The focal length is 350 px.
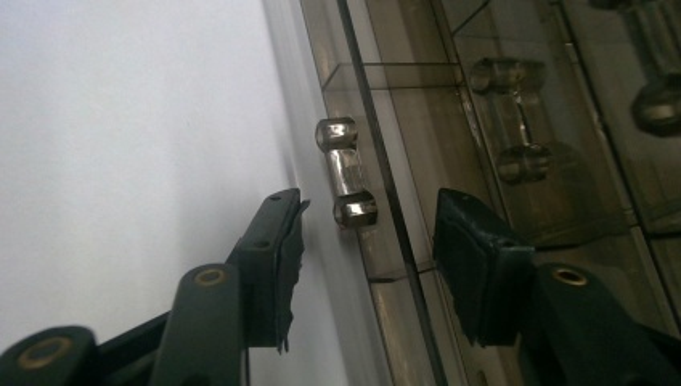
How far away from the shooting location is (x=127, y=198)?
0.101m

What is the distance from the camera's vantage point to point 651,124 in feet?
0.214

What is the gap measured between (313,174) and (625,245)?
0.088m

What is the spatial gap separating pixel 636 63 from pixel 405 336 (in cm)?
9.8

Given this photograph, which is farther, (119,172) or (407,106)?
(407,106)

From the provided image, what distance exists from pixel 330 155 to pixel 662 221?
7.8 centimetres

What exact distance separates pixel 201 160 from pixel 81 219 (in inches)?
1.43

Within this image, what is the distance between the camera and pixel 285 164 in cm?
12.1

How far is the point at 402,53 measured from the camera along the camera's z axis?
0.142 metres

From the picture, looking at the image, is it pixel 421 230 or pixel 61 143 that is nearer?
pixel 61 143

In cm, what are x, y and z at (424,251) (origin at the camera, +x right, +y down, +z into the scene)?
(3.1, 2.1, 12.5)

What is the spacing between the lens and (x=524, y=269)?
64mm

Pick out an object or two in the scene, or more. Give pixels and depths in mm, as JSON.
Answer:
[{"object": "handle", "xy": [346, 182], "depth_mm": 103}]

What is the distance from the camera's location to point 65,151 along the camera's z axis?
9.8 cm

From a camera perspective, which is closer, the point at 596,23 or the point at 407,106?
the point at 596,23

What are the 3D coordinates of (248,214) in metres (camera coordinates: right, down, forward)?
(-0.029, 0.007, 0.113)

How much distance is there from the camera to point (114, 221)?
99 millimetres

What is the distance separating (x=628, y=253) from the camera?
0.075 metres
